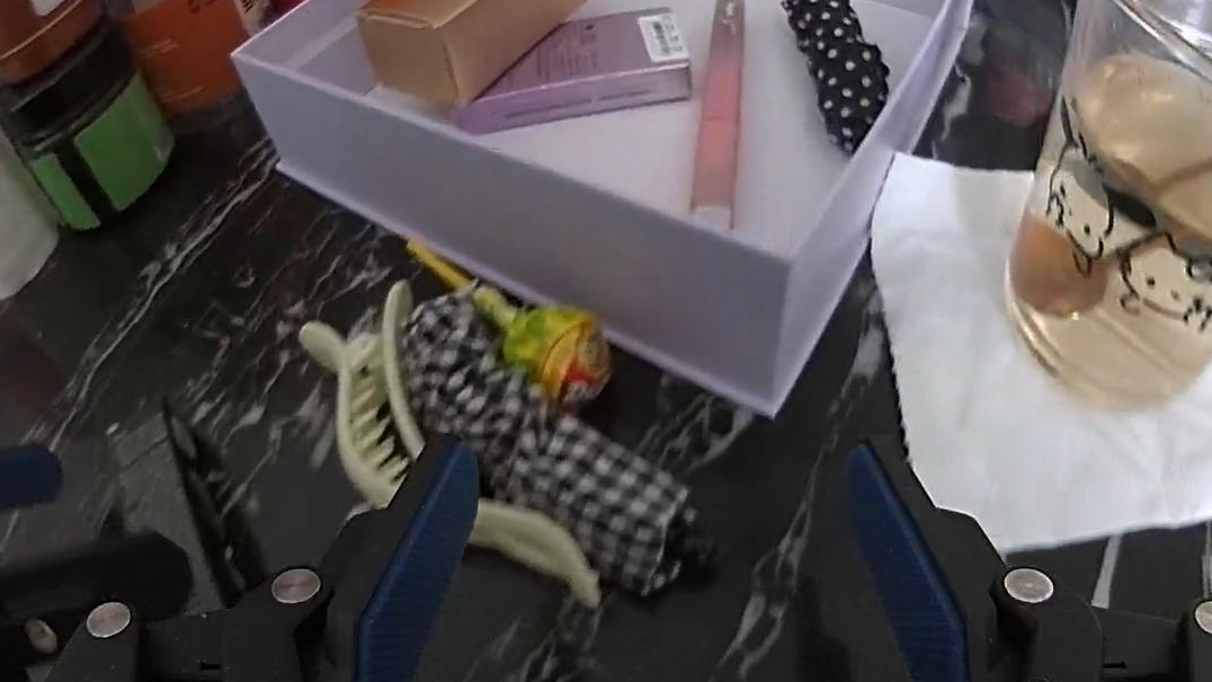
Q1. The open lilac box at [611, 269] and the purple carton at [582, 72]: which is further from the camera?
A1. the purple carton

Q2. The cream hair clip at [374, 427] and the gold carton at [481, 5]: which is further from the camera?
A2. the gold carton

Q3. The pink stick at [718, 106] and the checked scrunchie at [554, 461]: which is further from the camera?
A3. the pink stick

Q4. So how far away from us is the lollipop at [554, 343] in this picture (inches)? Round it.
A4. 7 in

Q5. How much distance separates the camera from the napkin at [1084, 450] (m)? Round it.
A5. 0.16 m

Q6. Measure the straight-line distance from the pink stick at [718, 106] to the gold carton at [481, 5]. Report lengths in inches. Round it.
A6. 4 in

